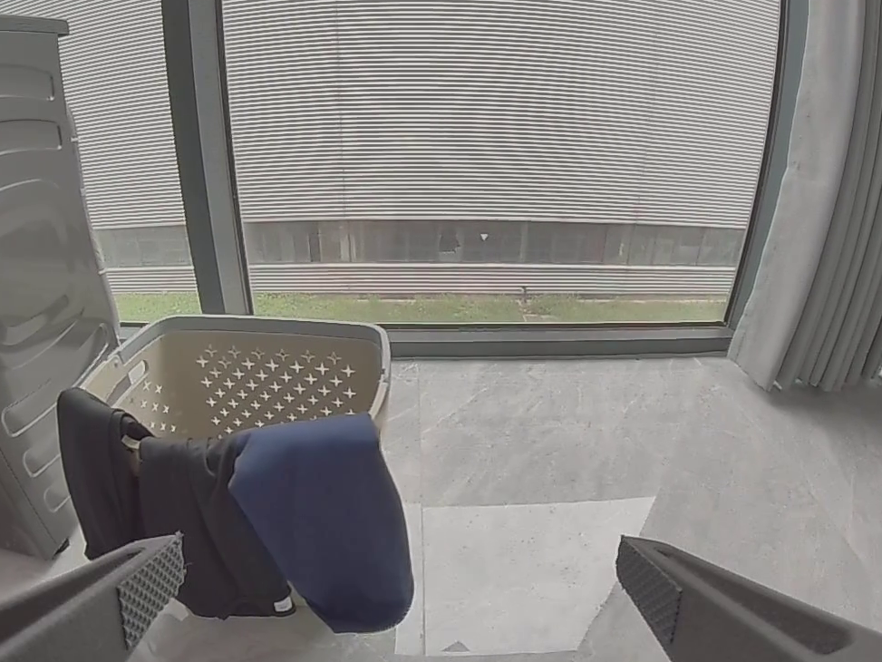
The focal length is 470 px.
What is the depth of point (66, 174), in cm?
69.5
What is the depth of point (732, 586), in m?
0.067
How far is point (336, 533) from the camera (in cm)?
44.7
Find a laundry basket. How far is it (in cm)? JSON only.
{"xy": [196, 375], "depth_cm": 73.7}
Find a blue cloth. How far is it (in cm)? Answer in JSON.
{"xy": [316, 491], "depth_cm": 43.6}
